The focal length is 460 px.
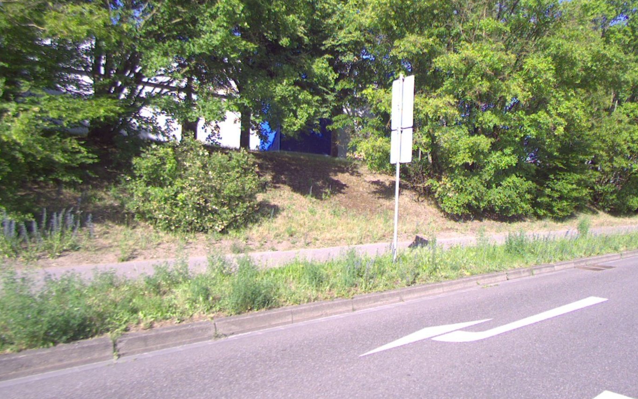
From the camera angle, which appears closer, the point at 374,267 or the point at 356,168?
the point at 374,267

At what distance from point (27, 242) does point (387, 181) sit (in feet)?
43.0

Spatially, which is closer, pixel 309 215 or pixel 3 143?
pixel 3 143

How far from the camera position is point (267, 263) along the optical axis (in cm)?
782

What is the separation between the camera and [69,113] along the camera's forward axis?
9131 millimetres

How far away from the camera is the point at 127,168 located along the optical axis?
35.9 feet

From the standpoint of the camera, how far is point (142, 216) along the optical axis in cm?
1004

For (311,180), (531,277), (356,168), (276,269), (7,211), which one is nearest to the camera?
(276,269)

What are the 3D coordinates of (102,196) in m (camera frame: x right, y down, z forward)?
(-4.94, -0.06, 10.86)

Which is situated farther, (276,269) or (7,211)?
(7,211)

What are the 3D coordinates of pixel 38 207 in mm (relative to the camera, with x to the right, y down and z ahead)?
(-5415, 148, 9213)

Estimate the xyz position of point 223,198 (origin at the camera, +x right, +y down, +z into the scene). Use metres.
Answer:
(-2.26, -0.01, 11.07)

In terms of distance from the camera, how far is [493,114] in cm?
1627

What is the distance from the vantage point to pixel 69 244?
848cm

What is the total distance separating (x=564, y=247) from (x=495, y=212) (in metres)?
8.17

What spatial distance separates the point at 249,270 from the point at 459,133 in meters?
12.4

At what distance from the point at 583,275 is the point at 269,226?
7.04 m

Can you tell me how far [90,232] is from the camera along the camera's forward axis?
9.29 m

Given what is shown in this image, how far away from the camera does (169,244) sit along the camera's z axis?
31.1ft

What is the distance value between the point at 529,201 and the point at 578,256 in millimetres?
8610

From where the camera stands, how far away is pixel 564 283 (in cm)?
835

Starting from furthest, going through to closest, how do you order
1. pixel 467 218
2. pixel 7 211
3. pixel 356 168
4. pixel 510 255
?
1. pixel 356 168
2. pixel 467 218
3. pixel 510 255
4. pixel 7 211

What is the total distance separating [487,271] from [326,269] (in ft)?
10.4
